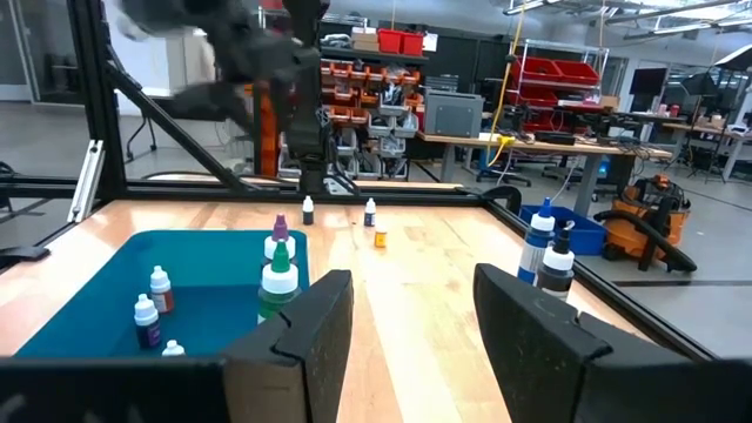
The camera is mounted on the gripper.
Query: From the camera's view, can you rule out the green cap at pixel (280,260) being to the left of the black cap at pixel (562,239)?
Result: No.
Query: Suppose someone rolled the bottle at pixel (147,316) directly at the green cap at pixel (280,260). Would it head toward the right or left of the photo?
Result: Right.
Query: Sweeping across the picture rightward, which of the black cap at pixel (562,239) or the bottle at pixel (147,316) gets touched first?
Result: The bottle.
